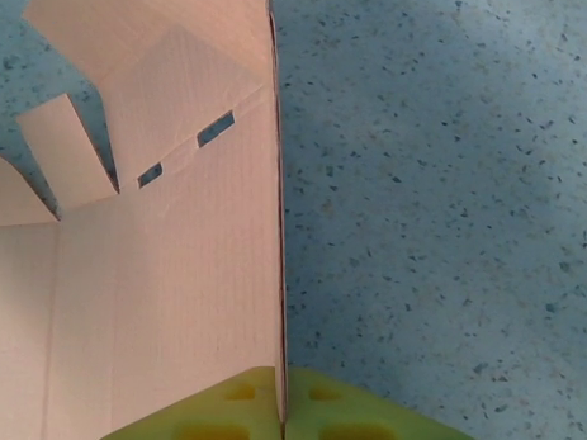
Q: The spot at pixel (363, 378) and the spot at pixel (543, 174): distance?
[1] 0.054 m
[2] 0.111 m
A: [2]
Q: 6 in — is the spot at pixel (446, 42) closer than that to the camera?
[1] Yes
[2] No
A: [2]
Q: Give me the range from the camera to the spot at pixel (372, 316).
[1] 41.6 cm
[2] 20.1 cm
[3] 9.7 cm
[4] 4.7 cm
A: [2]
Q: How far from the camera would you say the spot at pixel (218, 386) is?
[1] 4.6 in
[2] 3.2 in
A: [2]
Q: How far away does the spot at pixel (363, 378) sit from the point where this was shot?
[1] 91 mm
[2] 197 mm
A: [2]
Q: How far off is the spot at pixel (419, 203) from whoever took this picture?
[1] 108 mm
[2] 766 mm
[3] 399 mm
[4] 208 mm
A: [4]
